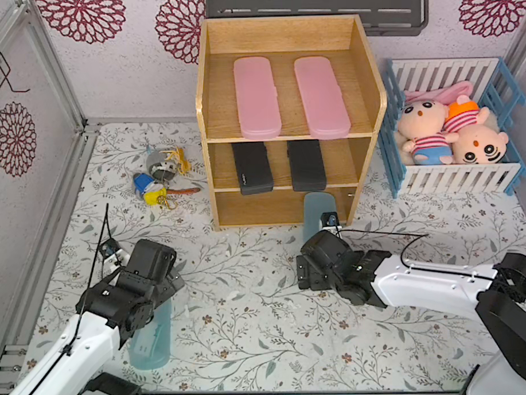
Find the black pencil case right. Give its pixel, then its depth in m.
(308, 152), 0.925 m
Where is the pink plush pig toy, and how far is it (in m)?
(421, 117), 1.030 m
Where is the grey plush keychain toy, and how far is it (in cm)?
(161, 170), 105.2 cm
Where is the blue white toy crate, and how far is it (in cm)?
(497, 89), 115.4 cm
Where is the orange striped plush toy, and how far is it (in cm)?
(474, 139), 100.7 cm
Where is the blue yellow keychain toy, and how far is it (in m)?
(154, 193), 1.034 m
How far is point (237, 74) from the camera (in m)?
0.854
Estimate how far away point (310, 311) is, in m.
0.886
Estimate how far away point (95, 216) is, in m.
1.043
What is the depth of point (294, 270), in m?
0.945
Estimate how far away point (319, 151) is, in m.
0.923
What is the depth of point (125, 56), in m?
1.119
